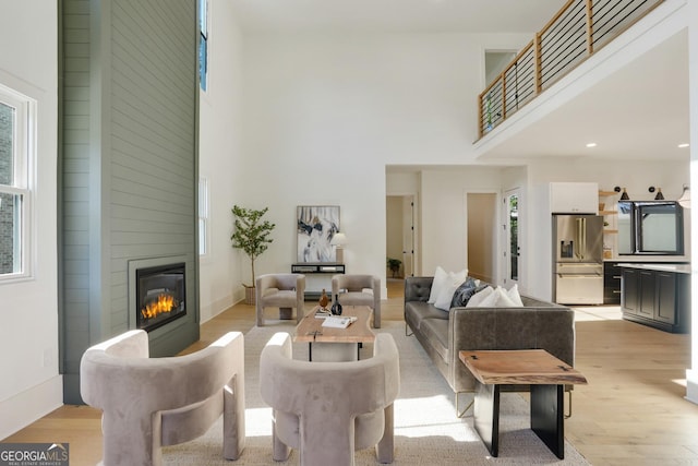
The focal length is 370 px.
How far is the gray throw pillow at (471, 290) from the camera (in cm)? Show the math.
Edges: (451, 308), (482, 281)
Actual size ≈ 40.9 cm
Size in the image = √((482 − 451)² + (308 − 281)²) = 41 px
Distance = focal length × actual size / size in the image = 370 × 40.9 / 41 = 369.1 cm
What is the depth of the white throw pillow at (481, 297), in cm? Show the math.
Edges: (467, 307), (490, 285)
Actual size ≈ 26.6 cm
Size in the image = √((490 − 467)² + (307 − 285)²) = 32 px
Distance = focal length × actual size / size in the image = 370 × 26.6 / 32 = 307.6 cm
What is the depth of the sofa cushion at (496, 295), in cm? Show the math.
Edges: (478, 304), (517, 304)
Actual size ≈ 28.6 cm
Size in the image = 517 − 478 = 39 px
Distance = focal length × actual size / size in the image = 370 × 28.6 / 39 = 271.3 cm
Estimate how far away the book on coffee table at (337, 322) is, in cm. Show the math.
Edges: (323, 321), (353, 323)
Actual size ≈ 27.4 cm
Size in the image = √((353 − 323)² + (323 − 321)²) = 30 px
Distance = focal length × actual size / size in the image = 370 × 27.4 / 30 = 337.9 cm
